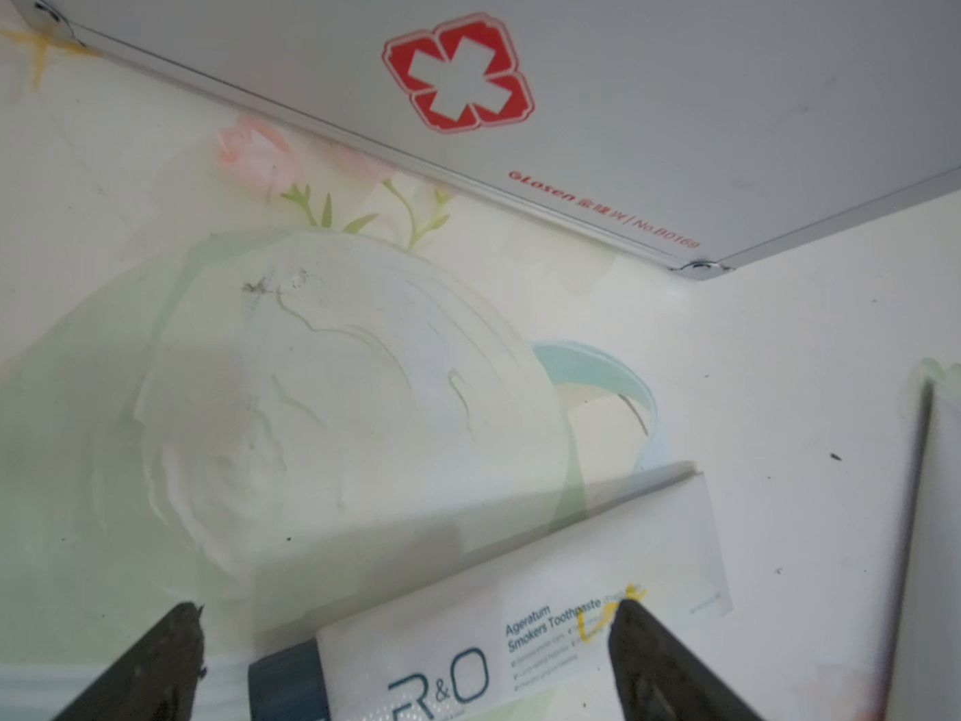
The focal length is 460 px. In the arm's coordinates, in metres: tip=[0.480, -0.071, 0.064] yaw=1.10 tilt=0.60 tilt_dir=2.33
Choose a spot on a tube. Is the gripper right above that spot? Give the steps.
Tube: pixel (487, 648)
Going straight down, the gripper lands at: (381, 560)
Error right in the picture ≈ 0.029 m
Error up in the picture ≈ -0.021 m
Picture right, in the arm's axes = (cos(yaw), sin(yaw)) = (cos(1.10), sin(1.10)) = (0.454, 0.891)
Picture up, in the arm's axes = (-sin(yaw), cos(yaw)) = (-0.891, 0.454)
Move = error right × picture right + error up × picture up = 0.029 × (0.454, 0.891) + (-0.021) × (-0.891, 0.454) = (0.032, 0.016) m
Target = tip + move = (0.480, -0.071) + (0.032, 0.016) = (0.512, -0.055) m
Length of the move = √(0.032² + 0.016²) = 0.036 m
Lined up (within 0.02 m)? 0.036 ≥ 0.02, so no
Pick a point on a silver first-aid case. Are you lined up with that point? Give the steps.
Silver first-aid case: pixel (693, 79)
Going straight down, the gripper lands at: (381, 560)
Error right in the picture ≈ 0.060 m
Error up in the picture ≈ 0.111 m
Picture right, in the arm's axes = (cos(yaw), sin(yaw)) = (cos(1.10), sin(1.10)) = (0.454, 0.891)
Picture up, in the arm's axes = (-sin(yaw), cos(yaw)) = (-0.891, 0.454)
Move = error right × picture right + error up × picture up = 0.060 × (0.454, 0.891) + 0.111 × (-0.891, 0.454) = (-0.072, 0.104) m
Target = tip + move = (0.480, -0.071) + (-0.072, 0.104) = (0.408, 0.033) m
Length of the move = √((-0.072)² + 0.104²) = 0.126 m
Lined up (within 0.02 m)? 0.126 ≥ 0.02, so no
